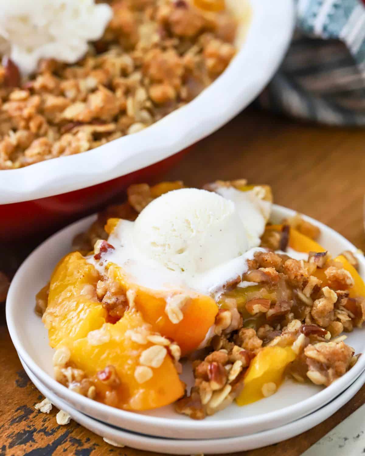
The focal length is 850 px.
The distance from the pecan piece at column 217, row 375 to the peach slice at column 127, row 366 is 3.6cm.
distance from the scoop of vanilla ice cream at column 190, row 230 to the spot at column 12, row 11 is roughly 17.4cm
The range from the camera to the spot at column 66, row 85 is 48.1cm.
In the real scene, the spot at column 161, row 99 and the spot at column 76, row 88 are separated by 4.9cm, point to point.
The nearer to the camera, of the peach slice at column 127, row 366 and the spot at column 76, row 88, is the peach slice at column 127, row 366.
